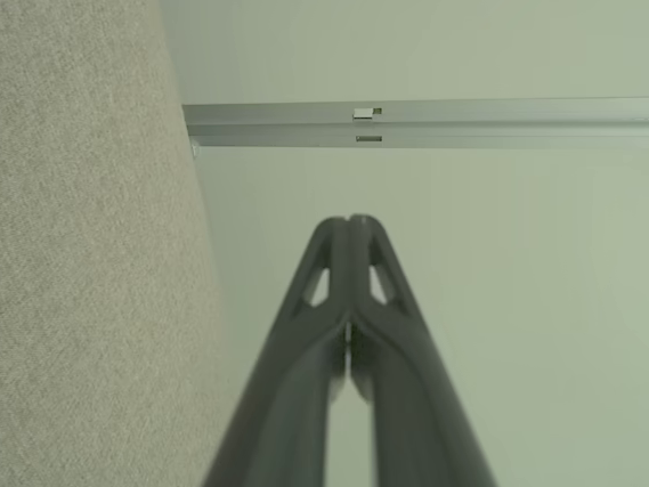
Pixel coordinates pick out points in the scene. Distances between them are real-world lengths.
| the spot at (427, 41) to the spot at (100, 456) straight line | 51.6 cm |
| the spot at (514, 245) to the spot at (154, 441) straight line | 54.9 cm |
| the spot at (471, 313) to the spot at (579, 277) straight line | 15.9 cm |
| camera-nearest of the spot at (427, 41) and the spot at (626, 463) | the spot at (427, 41) |
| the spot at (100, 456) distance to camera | 29.1 cm |
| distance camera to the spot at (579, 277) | 75.8 cm |
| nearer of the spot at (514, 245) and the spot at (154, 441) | the spot at (154, 441) |
